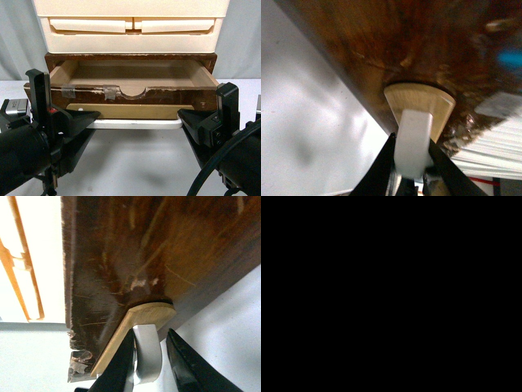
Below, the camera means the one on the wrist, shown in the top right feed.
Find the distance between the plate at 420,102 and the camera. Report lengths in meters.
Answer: Roughly 0.070 m.
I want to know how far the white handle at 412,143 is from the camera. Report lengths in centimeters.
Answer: I'd say 7.3 cm.
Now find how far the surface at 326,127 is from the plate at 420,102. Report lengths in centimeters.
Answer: I'd say 22.3 cm.
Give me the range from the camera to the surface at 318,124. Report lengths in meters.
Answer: That's 0.238 m.
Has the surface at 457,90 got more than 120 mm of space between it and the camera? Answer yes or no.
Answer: No.
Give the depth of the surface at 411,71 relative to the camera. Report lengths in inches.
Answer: About 2.4 in from the camera.
